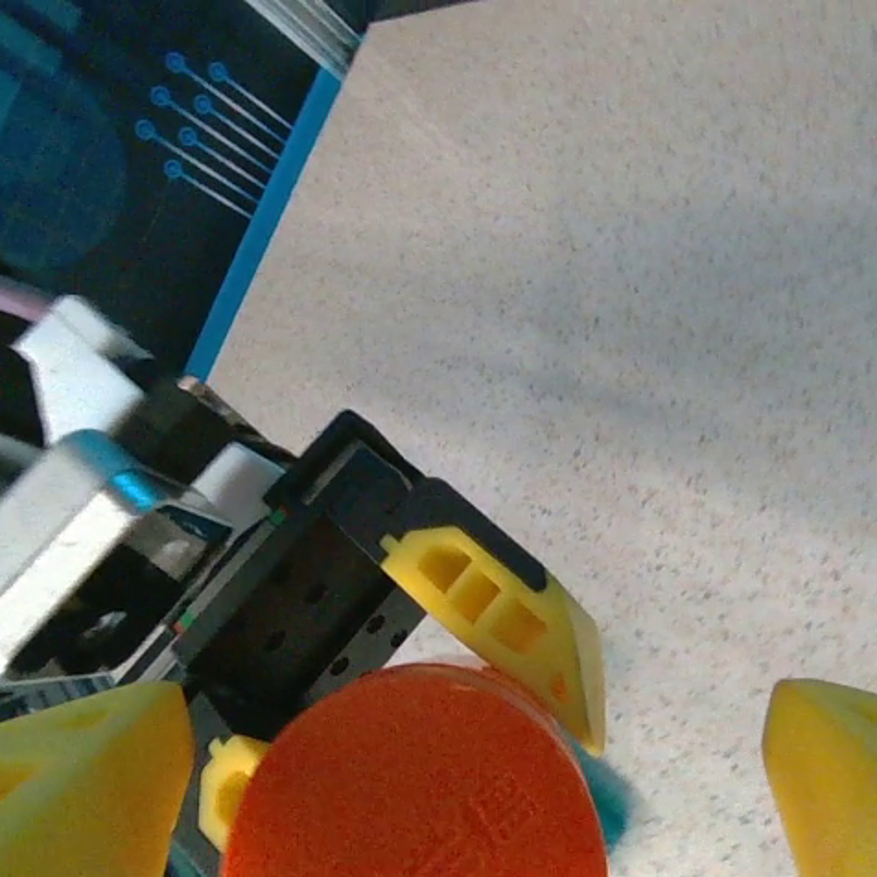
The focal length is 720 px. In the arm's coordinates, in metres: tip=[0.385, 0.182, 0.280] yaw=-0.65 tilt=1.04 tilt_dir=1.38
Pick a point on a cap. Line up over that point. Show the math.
Cap: at (409, 793)
Going straight down, the gripper lands at: (478, 717)
Gap right in the picture ≈ -0.008 m
Gap up in the picture ≈ -0.009 m
Picture right, in the arm's axes = (cos(yaw), sin(yaw)) = (cos(-0.65), sin(-0.65)) = (0.796, -0.605)
Picture up, in the arm's axes = (-sin(yaw), cos(yaw)) = (0.605, 0.796)
Move = gap right * picture right + gap up * picture up = -0.008 * (0.796, -0.605) + (-0.009) * (0.605, 0.796) = (-0.012, -0.002) m
Target = tip + move = (0.385, 0.182) + (-0.012, -0.002) = (0.373, 0.180) m
Length of the move = sqrt((-0.012)^2 + (-0.002)^2) = 0.012 m
Lined up before moving (within 0.02 m)? 0.012 < 0.02, so yes
